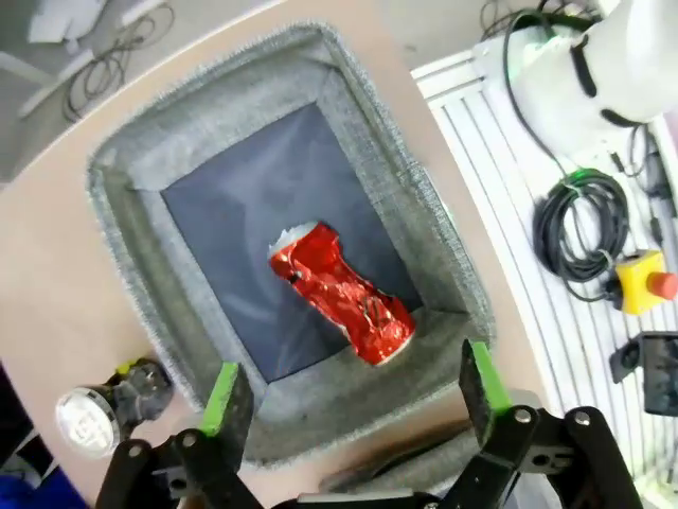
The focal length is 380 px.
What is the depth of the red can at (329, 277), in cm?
29.2
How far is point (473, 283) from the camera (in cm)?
25.1
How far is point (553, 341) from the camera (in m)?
0.477
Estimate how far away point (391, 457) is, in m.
0.348
